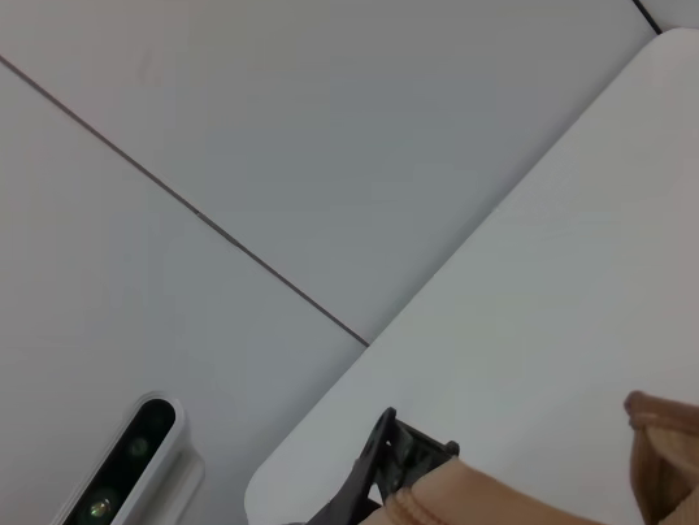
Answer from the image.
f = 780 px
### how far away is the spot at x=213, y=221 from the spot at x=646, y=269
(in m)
About 0.355 m.

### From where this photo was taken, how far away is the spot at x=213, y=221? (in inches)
Roughly 27.1 in from the viewpoint.

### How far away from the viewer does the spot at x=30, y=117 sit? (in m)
It's roughly 0.616 m from the lens.

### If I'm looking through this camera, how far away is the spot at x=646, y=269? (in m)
The spot at x=646, y=269 sits about 0.549 m away.

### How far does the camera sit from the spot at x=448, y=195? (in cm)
About 74.4 cm.

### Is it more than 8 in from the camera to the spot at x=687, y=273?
yes

